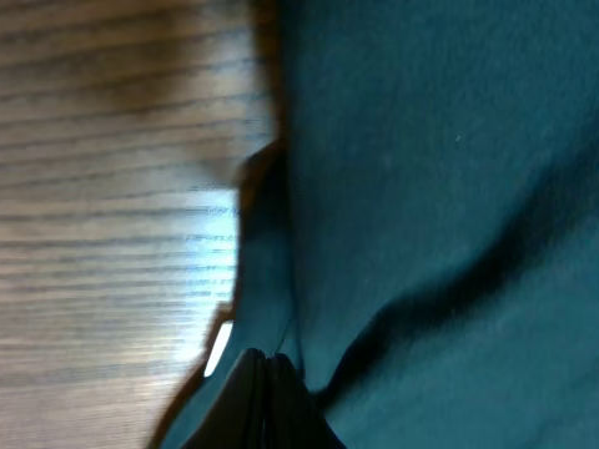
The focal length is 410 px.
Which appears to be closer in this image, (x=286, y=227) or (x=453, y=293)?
(x=286, y=227)

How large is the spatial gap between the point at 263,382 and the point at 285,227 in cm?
5.5

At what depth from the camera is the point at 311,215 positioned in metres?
0.121

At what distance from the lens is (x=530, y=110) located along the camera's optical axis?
0.375 feet

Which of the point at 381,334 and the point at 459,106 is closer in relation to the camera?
the point at 459,106

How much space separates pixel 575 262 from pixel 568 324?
0.044 metres

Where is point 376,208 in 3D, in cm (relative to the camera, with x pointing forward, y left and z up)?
(12.2, -2.2, 0.5)

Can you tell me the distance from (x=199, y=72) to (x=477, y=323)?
128mm

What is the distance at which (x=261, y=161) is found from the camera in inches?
4.33

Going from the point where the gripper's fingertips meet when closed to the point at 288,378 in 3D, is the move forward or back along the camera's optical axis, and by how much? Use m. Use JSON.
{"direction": "back", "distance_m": 0.019}

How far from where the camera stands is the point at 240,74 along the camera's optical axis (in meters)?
0.095

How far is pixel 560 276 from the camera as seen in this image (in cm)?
14.9

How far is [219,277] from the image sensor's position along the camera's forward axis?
0.131 meters

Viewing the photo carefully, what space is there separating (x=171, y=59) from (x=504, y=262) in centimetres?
12.3

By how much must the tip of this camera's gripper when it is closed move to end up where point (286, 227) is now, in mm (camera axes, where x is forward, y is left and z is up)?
(30, -4, 33)

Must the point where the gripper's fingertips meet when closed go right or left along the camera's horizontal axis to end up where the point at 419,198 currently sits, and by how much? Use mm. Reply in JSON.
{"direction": "right", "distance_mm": 44}

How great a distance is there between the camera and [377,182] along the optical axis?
0.386ft

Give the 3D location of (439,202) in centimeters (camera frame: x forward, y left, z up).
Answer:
(12.6, -4.2, 0.7)

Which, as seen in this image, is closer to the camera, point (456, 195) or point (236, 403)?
point (236, 403)

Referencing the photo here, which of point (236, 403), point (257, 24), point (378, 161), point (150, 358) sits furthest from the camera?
point (150, 358)

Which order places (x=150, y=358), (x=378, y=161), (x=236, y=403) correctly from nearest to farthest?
1. (x=236, y=403)
2. (x=378, y=161)
3. (x=150, y=358)

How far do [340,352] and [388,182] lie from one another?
73 millimetres

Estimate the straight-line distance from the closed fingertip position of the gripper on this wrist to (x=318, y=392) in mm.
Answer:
84

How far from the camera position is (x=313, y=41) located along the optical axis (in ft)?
0.306

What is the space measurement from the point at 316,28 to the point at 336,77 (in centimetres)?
1.2

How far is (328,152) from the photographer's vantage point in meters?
0.110

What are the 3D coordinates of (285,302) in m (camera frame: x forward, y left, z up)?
(0.141, 0.005, -0.027)
